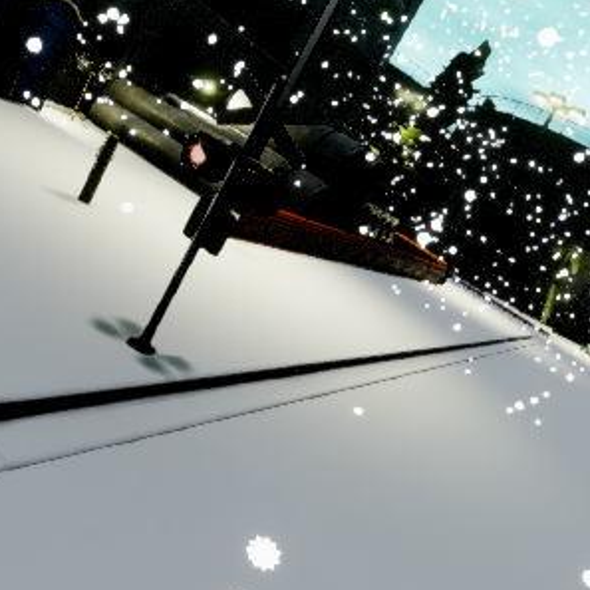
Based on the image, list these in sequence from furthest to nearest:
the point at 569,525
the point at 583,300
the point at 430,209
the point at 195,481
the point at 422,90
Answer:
the point at 422,90
the point at 430,209
the point at 583,300
the point at 569,525
the point at 195,481

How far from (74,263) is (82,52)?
1469 cm

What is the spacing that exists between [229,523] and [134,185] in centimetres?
1111

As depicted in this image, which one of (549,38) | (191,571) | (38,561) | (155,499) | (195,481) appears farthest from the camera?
(549,38)

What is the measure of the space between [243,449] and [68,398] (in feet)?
6.28

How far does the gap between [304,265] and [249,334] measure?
306 inches

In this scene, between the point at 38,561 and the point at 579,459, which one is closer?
the point at 38,561

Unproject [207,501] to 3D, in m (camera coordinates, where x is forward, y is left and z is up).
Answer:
(4.93, 0.71, -1.64)

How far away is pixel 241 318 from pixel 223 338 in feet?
3.94

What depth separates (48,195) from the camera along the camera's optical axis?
9.38 metres

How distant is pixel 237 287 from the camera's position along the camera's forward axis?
1048cm

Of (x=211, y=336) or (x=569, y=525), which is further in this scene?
(x=569, y=525)

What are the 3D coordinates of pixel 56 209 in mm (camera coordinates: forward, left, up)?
(8942, 3467, 1225)

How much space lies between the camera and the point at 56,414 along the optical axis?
4.71 metres

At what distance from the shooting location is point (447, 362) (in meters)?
15.5

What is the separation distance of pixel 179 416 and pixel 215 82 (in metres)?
21.5

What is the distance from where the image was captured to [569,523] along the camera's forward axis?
9.49 m

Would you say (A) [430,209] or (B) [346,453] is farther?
(A) [430,209]

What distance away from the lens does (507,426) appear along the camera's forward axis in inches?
516

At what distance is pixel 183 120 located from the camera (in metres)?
19.4

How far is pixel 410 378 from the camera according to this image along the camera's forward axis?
1236 cm

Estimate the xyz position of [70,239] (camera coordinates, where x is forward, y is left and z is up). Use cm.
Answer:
(809, 295, 72)

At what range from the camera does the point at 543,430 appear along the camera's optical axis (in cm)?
1469
